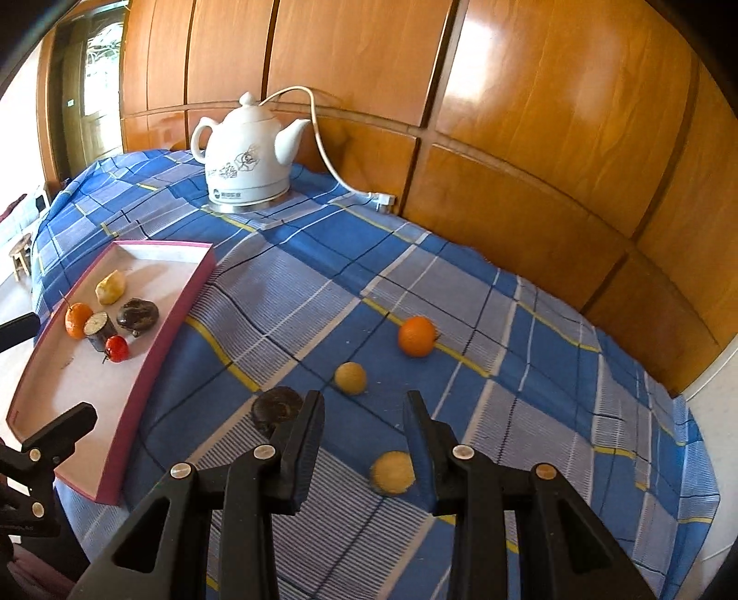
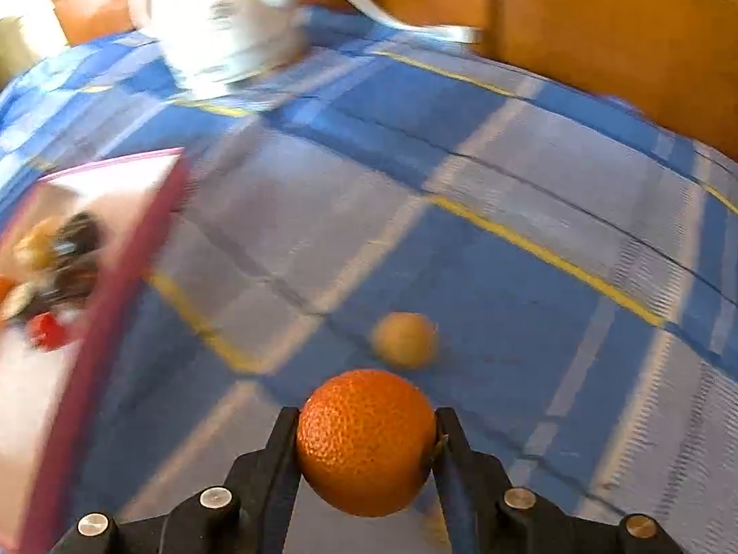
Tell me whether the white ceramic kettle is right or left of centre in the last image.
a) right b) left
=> b) left
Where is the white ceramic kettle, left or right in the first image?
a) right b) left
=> b) left
